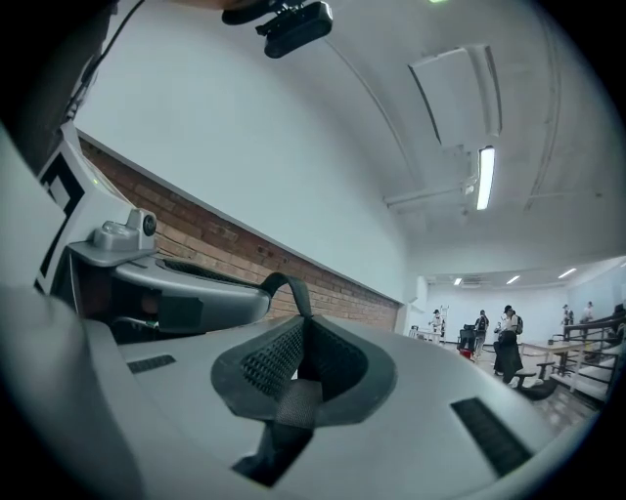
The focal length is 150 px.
**Which is nearest the camera out of point (425, 129) and point (246, 201)?**
point (246, 201)

**depth from camera for the strap at pixel (301, 295)
In centimetres, please.**
10 centimeters

**Tell me the distance from the viewpoint to point (256, 206). In centimetres, please.**
68 centimeters

